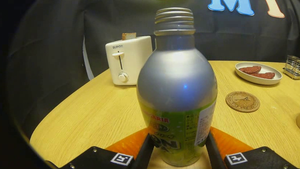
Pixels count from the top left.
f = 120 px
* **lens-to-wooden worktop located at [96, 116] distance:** 24.4 centimetres.
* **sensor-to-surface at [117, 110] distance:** 25.8 centimetres.
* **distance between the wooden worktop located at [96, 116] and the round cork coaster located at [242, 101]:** 33.7 centimetres.
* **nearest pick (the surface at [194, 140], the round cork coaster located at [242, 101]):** The surface at [194, 140].
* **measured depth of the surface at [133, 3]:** 54.2 centimetres.
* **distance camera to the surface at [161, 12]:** 6.9 centimetres.
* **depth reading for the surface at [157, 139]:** 10.0 centimetres.
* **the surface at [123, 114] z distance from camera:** 24.4 centimetres.
